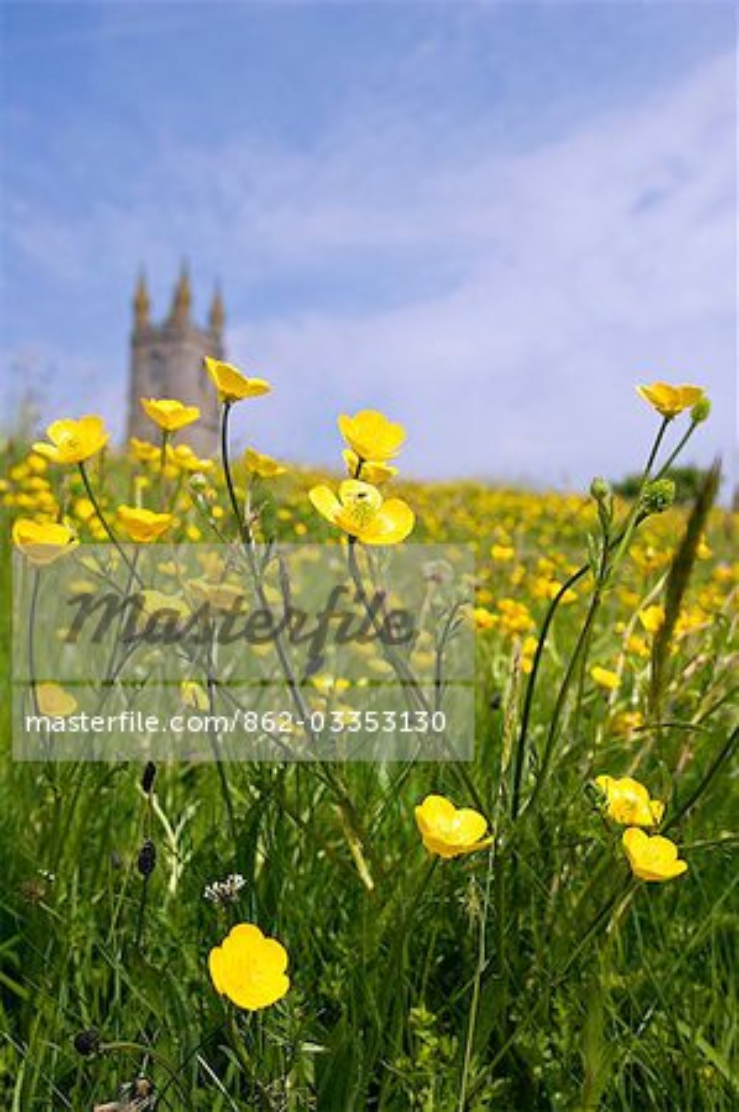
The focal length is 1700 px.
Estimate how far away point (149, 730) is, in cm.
55.2
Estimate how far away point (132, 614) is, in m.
0.441
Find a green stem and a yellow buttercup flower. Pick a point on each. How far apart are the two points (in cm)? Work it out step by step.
Green stem: at (228, 480), depth: about 37.8 cm
Yellow buttercup flower: at (364, 512), depth: about 40.1 cm
Difference in the image plane: about 3.1 cm
Depth difference = 40.1 - 37.8 = 2.3 cm
Distance = sqrt(difference in the image plane^2 + depth difference^2) = sqrt(3.1^2 + 2.3^2) = 3.9 cm
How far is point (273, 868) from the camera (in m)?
0.455
